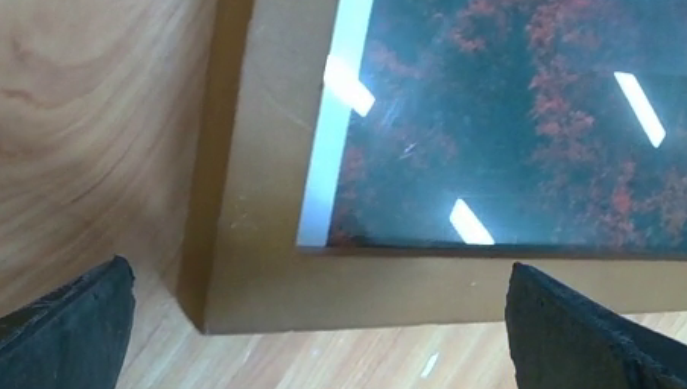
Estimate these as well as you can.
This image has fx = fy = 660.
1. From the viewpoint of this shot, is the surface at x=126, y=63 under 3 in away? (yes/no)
no
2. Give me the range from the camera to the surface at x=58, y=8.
Looks like 131 mm.
